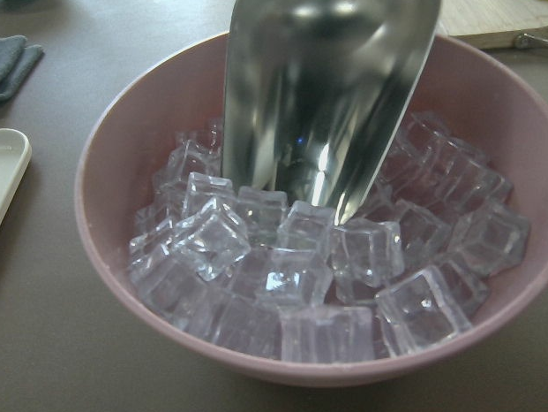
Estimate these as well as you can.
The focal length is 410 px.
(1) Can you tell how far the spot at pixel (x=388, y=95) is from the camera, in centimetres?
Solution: Its depth is about 18.2 centimetres.
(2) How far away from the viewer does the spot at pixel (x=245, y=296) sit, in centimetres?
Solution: Roughly 15.7 centimetres.
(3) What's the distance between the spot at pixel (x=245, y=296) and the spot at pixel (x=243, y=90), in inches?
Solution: Somewhere around 3.9 inches.
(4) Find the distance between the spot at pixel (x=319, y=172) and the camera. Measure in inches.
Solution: Depth: 7.5 inches.
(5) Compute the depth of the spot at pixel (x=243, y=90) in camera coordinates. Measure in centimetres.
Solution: Somewhere near 19.7 centimetres.
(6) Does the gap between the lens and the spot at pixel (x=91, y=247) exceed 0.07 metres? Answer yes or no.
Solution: Yes.
